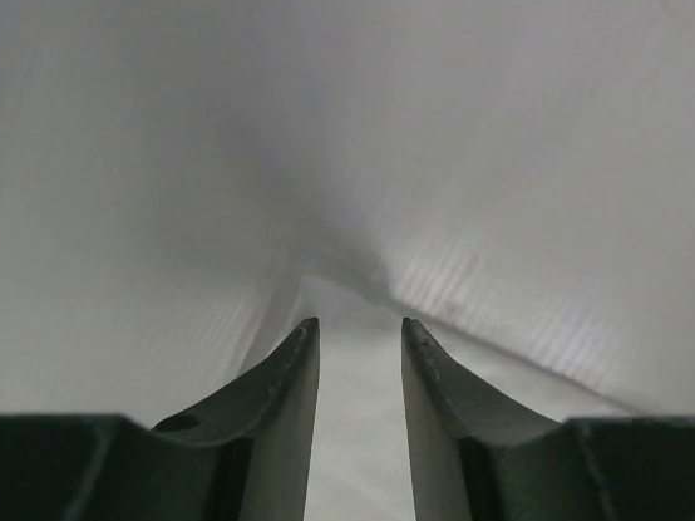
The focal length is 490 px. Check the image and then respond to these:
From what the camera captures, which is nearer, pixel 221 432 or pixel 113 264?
pixel 221 432

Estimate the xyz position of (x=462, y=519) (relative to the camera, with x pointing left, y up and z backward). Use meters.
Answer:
(-0.015, -0.034, -0.064)

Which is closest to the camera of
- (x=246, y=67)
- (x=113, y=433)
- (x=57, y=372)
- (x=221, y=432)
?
(x=113, y=433)

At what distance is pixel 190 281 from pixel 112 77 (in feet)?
0.202

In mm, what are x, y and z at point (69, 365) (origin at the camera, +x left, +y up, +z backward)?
(91, -35, -162)

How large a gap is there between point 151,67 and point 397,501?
6.88 inches

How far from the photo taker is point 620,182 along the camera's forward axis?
0.156 m

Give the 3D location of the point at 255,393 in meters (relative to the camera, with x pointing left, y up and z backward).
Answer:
(0.017, -0.025, -0.090)

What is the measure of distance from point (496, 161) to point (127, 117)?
10.8cm

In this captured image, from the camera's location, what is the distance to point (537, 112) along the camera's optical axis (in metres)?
0.147

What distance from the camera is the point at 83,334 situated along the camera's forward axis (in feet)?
0.521

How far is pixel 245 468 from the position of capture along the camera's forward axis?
62mm

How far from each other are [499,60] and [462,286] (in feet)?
0.232

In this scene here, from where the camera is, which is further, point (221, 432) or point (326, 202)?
point (326, 202)

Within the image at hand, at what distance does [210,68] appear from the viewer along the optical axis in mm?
136

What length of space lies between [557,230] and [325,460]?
11.7 cm

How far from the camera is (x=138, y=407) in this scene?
0.169 metres

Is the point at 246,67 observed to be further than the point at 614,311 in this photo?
No

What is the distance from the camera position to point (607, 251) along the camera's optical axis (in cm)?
16.4

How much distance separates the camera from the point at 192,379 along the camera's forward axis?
0.549 feet

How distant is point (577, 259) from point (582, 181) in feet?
0.088

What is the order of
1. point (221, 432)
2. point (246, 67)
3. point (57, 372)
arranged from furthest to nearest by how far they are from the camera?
point (57, 372), point (246, 67), point (221, 432)

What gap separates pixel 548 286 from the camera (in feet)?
0.546
